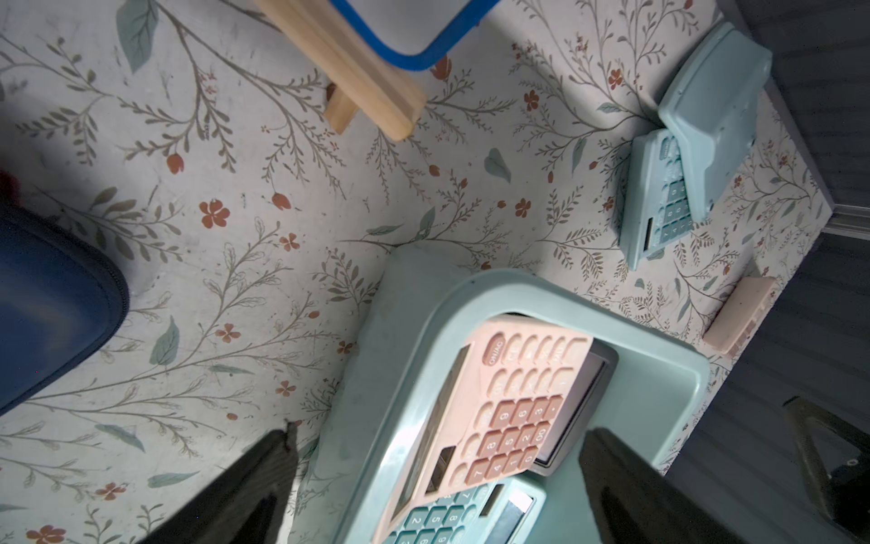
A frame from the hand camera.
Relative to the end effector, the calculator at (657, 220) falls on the right.
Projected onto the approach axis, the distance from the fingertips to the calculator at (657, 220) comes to 23.9 cm.
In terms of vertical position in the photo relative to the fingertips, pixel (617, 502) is further down.
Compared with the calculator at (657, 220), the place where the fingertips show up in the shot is lower.
